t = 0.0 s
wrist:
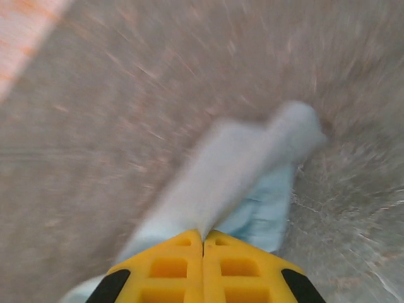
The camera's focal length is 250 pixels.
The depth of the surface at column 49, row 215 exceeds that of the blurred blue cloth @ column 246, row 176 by 15.6cm.
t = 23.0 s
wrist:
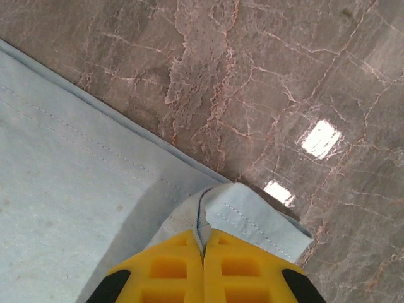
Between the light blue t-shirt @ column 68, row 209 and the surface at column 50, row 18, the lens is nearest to the surface at column 50, row 18.
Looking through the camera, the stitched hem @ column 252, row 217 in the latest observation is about 12.3cm away.
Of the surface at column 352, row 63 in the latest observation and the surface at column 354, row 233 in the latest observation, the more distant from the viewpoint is the surface at column 354, row 233 in the latest observation.
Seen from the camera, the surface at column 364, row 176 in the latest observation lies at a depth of 12.8cm.
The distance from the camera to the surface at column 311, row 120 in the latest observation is 11.9cm.
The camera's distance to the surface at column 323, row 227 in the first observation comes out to 13.8cm.
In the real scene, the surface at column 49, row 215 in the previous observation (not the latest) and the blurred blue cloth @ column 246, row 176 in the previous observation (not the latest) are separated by 27.5cm, point to point.
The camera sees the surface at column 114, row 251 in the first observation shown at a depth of 23.6cm.
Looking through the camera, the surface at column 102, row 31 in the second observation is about 10.5cm away.
